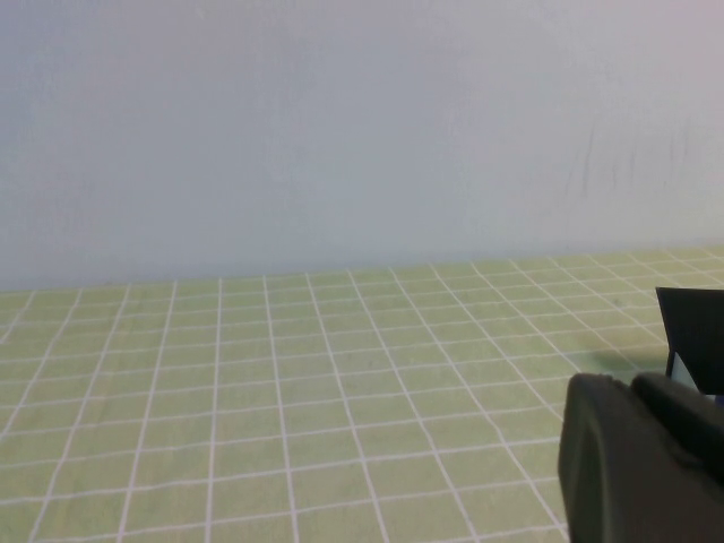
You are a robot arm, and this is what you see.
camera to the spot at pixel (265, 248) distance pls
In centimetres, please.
Maybe 76.0 cm.
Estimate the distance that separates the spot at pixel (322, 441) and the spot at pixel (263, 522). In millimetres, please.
Roughly 87 mm.
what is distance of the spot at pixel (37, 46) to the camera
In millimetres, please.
I'd say 643 mm.
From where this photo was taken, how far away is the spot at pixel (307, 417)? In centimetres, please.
I'd estimate 52.5 cm.
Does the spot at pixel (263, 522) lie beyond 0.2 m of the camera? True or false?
true
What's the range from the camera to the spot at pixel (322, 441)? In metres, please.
0.497 m from the camera.
